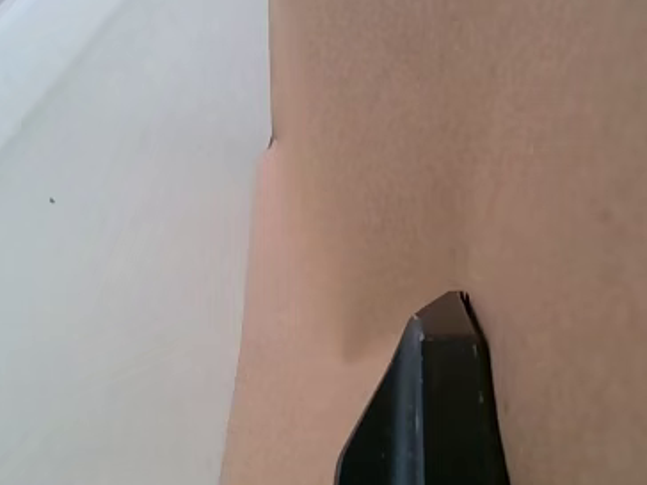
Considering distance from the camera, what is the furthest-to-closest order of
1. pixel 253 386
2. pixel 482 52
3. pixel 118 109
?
pixel 118 109 > pixel 253 386 > pixel 482 52

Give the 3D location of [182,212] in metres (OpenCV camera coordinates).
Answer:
(-0.042, -0.009, 0.225)

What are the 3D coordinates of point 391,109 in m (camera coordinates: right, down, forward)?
(0.010, -0.020, 0.105)

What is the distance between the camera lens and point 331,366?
13.5 centimetres

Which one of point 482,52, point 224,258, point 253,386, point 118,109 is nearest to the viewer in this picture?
point 482,52

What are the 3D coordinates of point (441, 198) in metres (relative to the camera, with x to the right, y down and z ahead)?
(0.017, -0.006, 0.098)

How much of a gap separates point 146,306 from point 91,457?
45 millimetres

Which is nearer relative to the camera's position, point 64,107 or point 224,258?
point 224,258

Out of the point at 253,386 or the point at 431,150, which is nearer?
the point at 431,150

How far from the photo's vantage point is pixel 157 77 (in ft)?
0.92

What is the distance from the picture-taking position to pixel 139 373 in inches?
7.24

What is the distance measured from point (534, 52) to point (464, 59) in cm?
1.7

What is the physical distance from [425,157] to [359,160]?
0.061 ft

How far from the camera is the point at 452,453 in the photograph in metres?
0.06

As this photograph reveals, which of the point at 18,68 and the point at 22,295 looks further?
the point at 18,68

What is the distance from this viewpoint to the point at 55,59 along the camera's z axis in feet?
0.96

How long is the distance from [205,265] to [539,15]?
5.96 inches

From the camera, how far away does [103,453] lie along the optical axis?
169mm

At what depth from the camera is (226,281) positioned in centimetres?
20.1

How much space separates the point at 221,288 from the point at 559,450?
14.6cm

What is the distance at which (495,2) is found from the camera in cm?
7.8

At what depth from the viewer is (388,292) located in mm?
118

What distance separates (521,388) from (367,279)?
0.189ft
